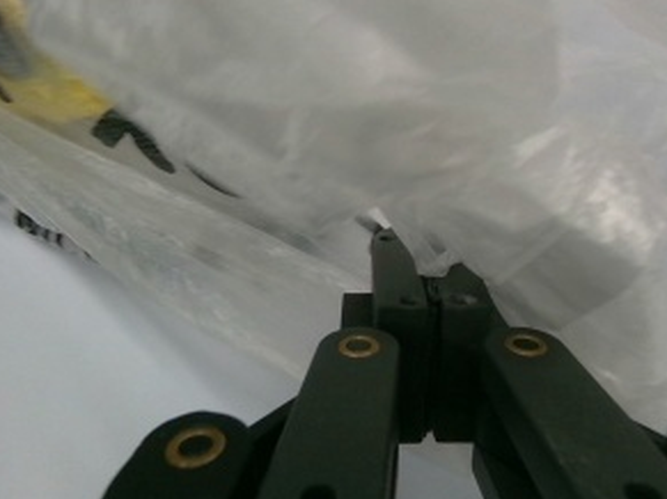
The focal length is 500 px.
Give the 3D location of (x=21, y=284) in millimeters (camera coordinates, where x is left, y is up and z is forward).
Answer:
(106, -12, 181)

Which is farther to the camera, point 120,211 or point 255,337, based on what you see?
point 120,211

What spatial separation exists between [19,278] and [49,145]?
51 mm

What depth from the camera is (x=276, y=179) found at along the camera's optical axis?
0.502 feet

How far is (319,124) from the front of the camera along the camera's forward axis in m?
0.154

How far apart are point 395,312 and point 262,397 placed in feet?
0.191

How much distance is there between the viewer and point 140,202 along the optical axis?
14.8 centimetres

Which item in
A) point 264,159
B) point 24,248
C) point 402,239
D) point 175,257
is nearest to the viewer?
point 402,239

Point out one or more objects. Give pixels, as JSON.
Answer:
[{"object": "film", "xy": [358, 115]}]

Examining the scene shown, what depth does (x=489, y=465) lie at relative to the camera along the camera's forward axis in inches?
2.75

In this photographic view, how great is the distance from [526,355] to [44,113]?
0.555 ft

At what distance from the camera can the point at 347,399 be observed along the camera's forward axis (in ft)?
0.198

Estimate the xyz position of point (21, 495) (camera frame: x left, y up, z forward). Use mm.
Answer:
(87, -70, 149)

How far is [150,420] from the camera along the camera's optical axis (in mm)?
144

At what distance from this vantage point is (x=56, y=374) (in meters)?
0.162

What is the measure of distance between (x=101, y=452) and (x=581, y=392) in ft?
0.441

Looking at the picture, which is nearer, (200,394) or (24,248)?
(200,394)

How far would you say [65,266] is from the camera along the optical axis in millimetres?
178
